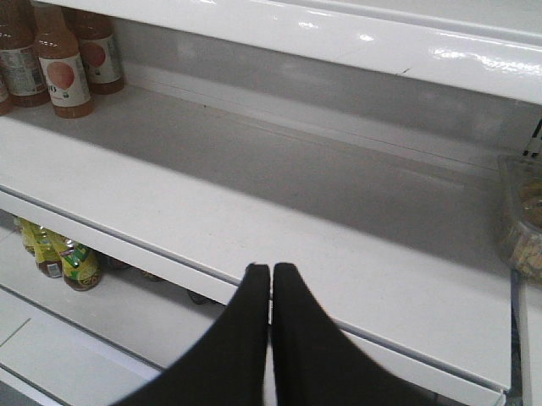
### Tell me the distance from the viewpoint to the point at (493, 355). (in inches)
About 15.7 inches

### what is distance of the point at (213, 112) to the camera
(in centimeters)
About 76.0 centimeters

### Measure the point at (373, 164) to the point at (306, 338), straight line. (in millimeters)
About 590 millimeters

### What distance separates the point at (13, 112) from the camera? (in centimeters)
About 71.4 centimeters

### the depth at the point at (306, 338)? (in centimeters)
About 7.9 centimeters

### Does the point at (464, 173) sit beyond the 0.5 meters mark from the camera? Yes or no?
Yes

